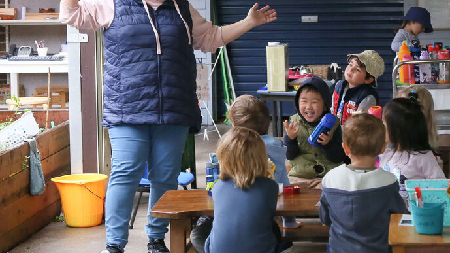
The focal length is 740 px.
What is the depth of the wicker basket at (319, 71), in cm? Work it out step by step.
Endpoints: (305, 66), (329, 66)
True size ≈ 27.2 cm
Size in the image = 329 - 305 = 24 px
Distance from the camera = focal length · true size / size in the image = 740 · 27.2 / 24 = 838.7 cm
